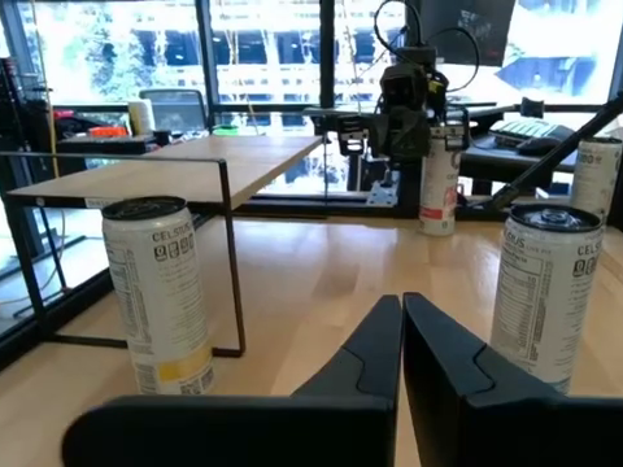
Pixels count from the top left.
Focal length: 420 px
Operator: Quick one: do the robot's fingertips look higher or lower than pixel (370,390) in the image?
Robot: higher
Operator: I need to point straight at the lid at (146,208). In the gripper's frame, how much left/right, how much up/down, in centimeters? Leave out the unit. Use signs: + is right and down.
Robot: -15.5, 2.4
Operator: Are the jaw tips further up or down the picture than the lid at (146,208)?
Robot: down
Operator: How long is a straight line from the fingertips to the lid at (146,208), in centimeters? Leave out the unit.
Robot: 24.0
